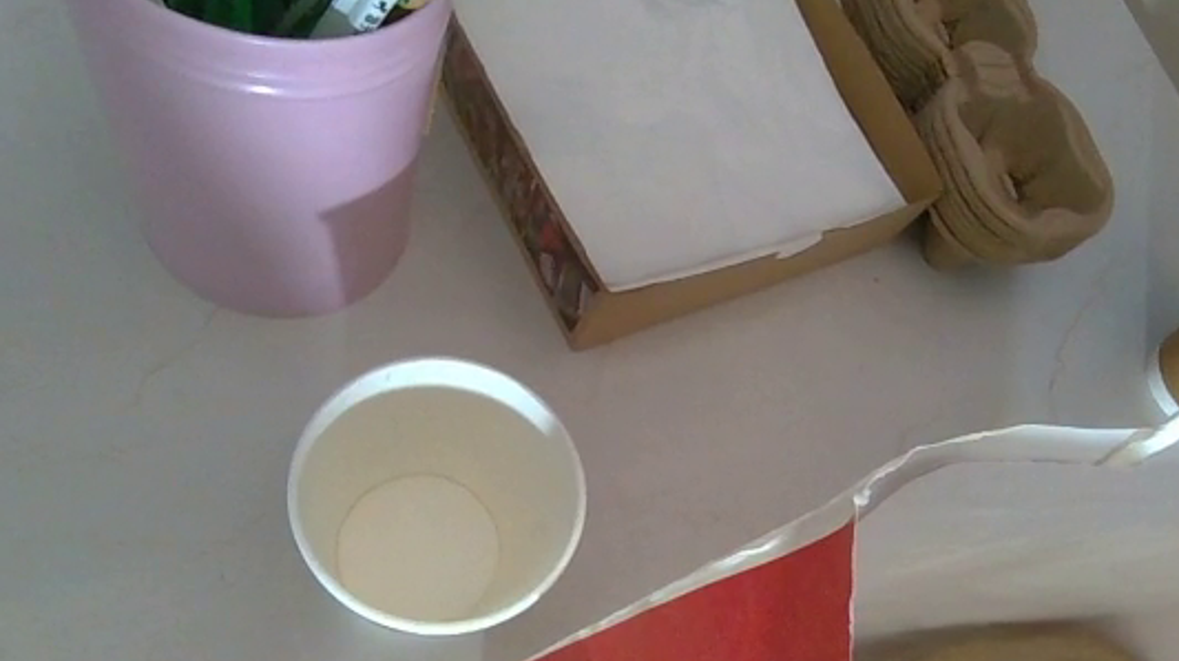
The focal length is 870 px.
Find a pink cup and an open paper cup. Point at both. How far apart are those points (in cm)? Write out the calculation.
Pink cup: at (277, 155), depth ≈ 27.1 cm
Open paper cup: at (436, 494), depth ≈ 35.3 cm
Offset in the image plane ≈ 11.8 cm
Depth offset = 35.3 - 27.1 = 8.2 cm
Distance = √(offset in the image plane² + depth offset²) = √(11.8² + 8.2²) = 14.4 cm
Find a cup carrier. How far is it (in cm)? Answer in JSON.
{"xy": [985, 89], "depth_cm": 47.6}
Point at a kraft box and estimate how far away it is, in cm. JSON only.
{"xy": [520, 200], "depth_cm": 39.1}
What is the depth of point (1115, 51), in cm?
69.1
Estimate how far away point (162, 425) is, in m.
0.325
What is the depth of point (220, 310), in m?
0.349
